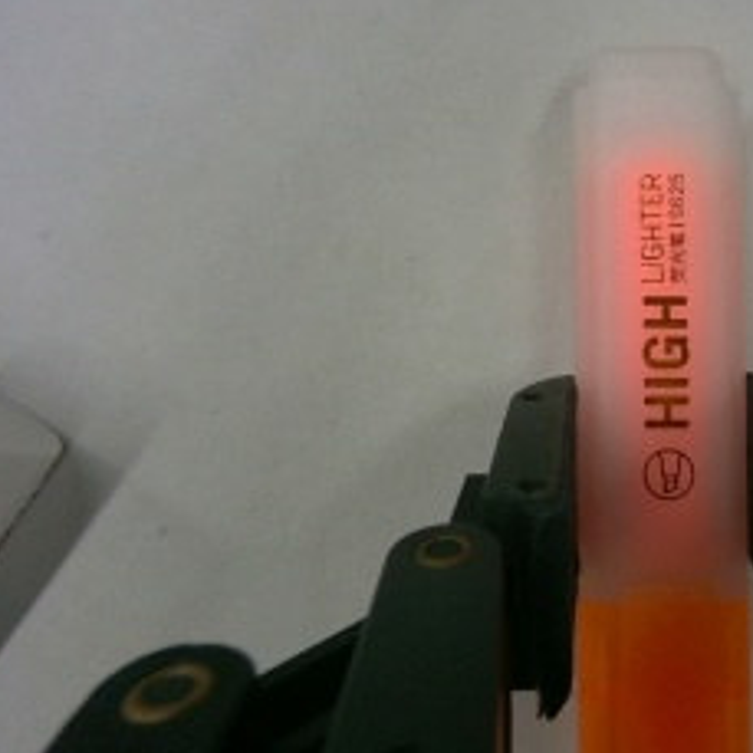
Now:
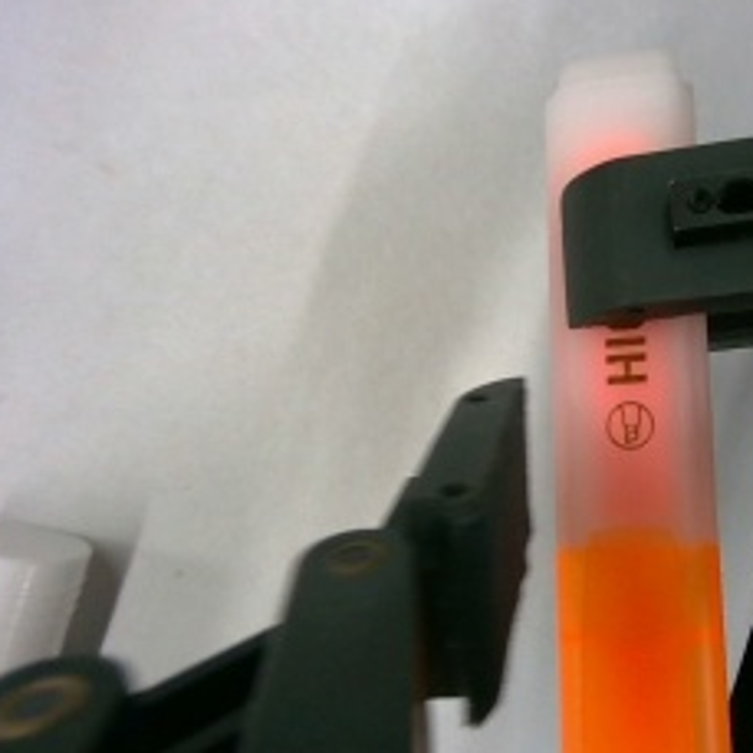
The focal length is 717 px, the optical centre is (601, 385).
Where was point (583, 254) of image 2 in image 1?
moved
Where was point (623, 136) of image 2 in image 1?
moved
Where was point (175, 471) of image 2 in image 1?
[208, 387]
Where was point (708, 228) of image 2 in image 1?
moved
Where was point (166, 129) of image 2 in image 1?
out of view
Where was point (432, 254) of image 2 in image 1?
hidden
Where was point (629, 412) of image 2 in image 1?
moved
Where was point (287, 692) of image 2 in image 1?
on the gripper
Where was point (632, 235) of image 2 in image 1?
moved
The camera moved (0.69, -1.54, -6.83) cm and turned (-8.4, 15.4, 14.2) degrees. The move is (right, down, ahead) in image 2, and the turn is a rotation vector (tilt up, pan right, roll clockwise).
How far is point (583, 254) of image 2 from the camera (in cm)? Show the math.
In image 1: it moved, so can't triangulate
Depth ≈ 8.6 cm
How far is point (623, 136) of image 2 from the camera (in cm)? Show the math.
In image 1: it moved, so can't triangulate
Depth ≈ 9.3 cm
